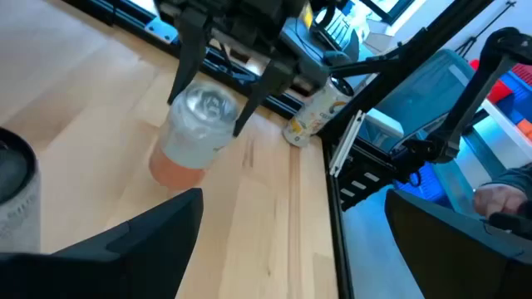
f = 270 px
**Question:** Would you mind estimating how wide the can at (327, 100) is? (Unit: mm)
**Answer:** Around 55 mm, I'd say.

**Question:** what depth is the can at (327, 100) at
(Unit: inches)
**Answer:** Somewhere near 18.8 in.

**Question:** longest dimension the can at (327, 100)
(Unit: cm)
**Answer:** It's 15.7 cm long.

